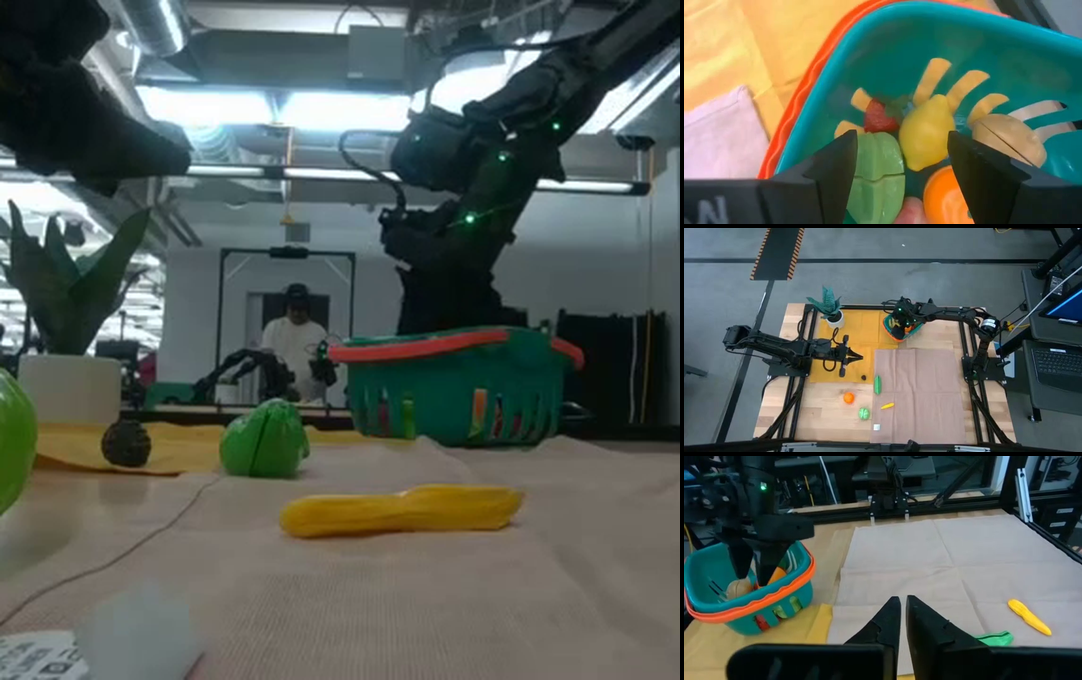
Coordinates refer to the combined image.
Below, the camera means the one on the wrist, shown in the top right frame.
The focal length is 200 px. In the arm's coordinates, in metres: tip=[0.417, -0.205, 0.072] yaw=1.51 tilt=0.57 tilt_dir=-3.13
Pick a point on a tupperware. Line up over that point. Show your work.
Tupperware: at (1007, 67)
Going straight down, the gripper lands at: (897, 148)
Error right in the picture: about 0.064 m
Error up in the picture: about 0.046 m
Picture right, in the arm's axes = (cos(yaw), sin(yaw)) = (cos(1.51), sin(1.51)) = (0.061, 0.998)
Picture up, in the arm's axes = (-sin(yaw), cos(yaw)) = (-0.998, 0.061)
Move = error right * picture right + error up * picture up = 0.064 * (0.061, 0.998) + 0.046 * (-0.998, 0.061) = (-0.042, 0.067) m
Target = tip + move = (0.417, -0.205) + (-0.042, 0.067) = (0.375, -0.138) m
Length of the move = sqrt((-0.042)^2 + 0.067^2) = 0.079 m
Lined up to begin with (within 0.02 m)? 0.079 >= 0.02, so no
